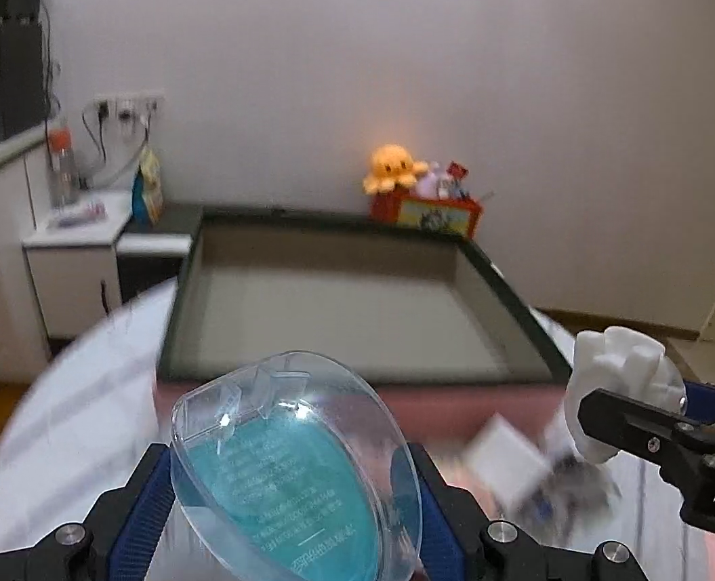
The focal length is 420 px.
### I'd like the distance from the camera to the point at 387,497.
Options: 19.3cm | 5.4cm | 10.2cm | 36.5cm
10.2cm

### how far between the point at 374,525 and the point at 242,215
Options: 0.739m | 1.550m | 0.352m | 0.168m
0.352m

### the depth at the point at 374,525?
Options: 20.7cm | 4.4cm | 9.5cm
9.5cm

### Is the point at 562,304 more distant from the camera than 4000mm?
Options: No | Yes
No

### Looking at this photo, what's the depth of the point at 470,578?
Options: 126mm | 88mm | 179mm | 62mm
62mm

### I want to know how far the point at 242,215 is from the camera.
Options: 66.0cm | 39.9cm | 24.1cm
39.9cm

